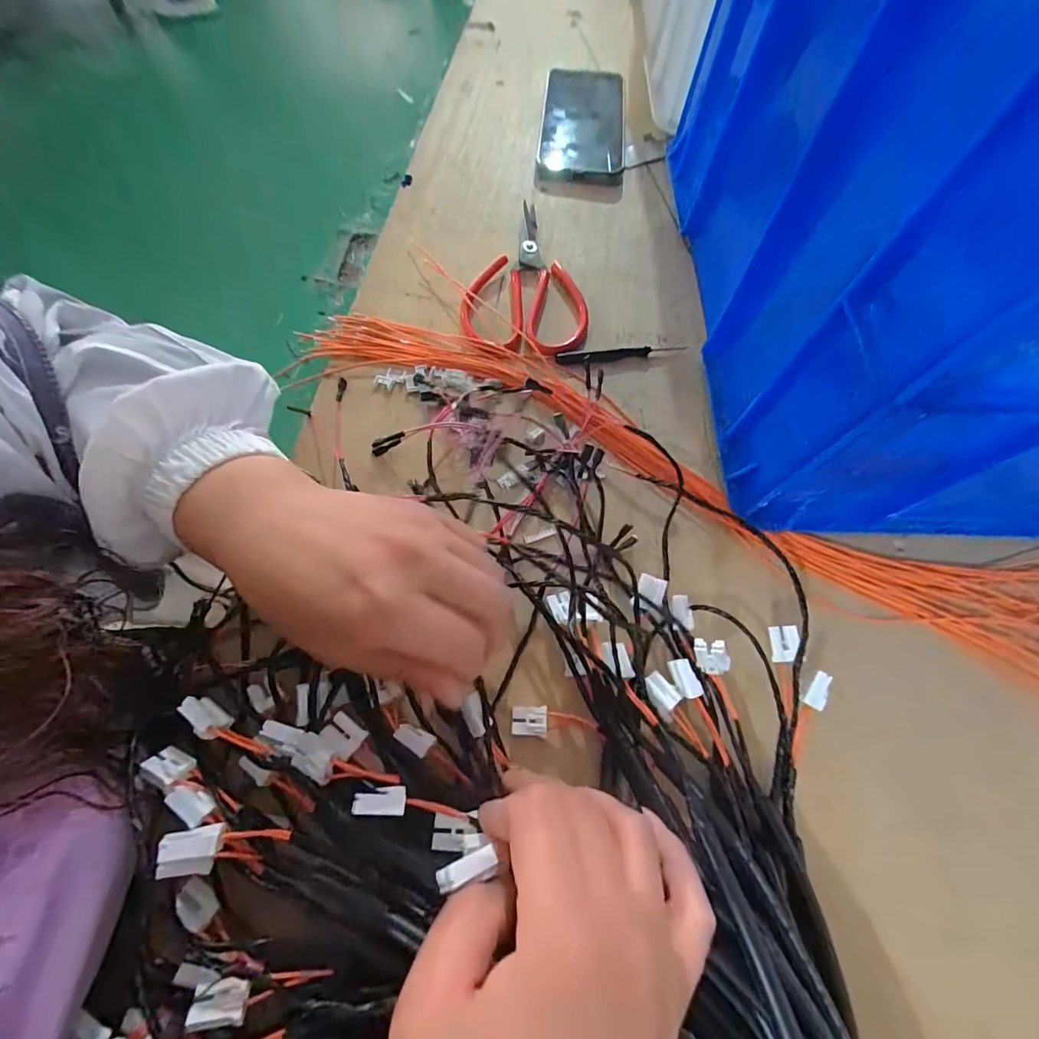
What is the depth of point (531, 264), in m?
0.34
